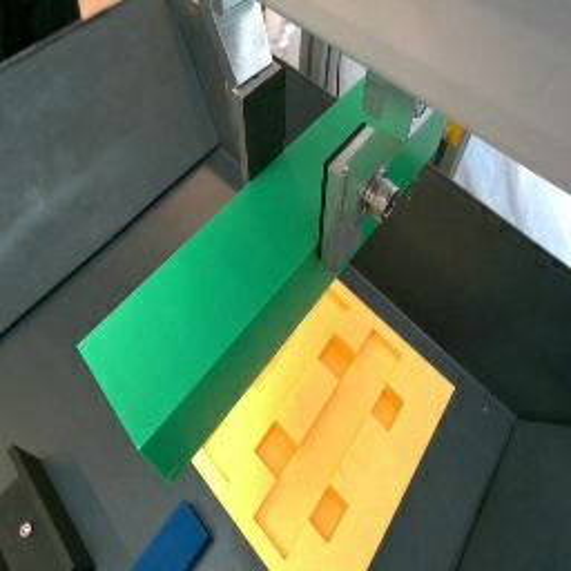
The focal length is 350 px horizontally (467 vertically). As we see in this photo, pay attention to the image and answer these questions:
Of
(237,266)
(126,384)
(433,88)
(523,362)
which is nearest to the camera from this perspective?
(433,88)

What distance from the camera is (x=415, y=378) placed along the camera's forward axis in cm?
38.1

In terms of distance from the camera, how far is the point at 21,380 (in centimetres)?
43.2

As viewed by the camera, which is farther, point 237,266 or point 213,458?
point 213,458

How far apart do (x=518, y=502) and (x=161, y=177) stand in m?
0.56

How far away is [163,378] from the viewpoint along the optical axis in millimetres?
116

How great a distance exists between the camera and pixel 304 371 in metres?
0.39

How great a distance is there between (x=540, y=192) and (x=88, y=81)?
66.2 cm

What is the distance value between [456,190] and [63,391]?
0.48m

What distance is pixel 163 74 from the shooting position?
1.809 feet

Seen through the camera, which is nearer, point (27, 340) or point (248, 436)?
point (248, 436)

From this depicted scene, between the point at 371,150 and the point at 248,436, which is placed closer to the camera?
the point at 371,150

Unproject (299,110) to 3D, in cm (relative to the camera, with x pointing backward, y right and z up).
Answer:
(-45.2, 2.7, 17.1)

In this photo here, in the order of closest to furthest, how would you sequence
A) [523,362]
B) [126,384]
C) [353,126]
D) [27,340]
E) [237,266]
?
[126,384], [237,266], [353,126], [523,362], [27,340]

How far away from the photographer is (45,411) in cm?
41.6

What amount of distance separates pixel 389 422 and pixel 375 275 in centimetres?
15.7

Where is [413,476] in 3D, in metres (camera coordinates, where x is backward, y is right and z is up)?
(-0.390, 0.152, -0.162)

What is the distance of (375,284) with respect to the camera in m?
0.49

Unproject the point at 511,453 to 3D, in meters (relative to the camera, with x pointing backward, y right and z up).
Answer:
(-0.388, 0.262, -0.143)

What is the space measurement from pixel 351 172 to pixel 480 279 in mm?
317

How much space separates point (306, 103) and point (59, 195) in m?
0.35

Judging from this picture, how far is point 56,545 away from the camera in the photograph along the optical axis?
31.7 centimetres

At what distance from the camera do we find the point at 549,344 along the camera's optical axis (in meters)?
0.35
